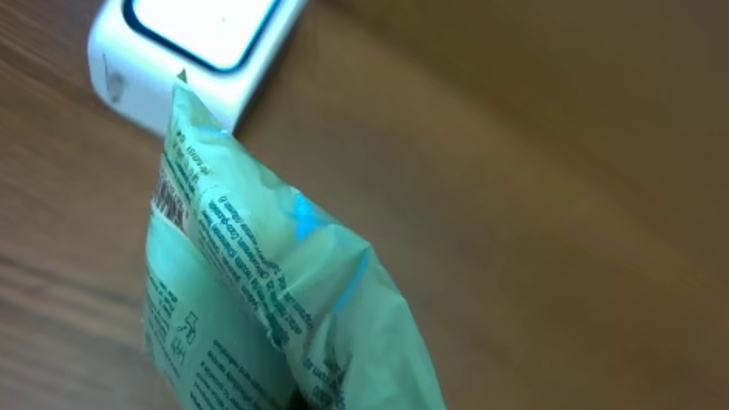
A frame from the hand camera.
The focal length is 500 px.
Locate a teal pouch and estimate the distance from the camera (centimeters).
273,330, 8.7 centimetres
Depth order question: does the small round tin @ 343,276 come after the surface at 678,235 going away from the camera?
No small round tin in view, so I can't say.
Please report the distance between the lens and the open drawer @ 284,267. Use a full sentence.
I don't see any open drawer in this image.
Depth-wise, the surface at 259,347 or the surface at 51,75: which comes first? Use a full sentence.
Checking the surface at 259,347 against the surface at 51,75, the one with less depth is the surface at 259,347.
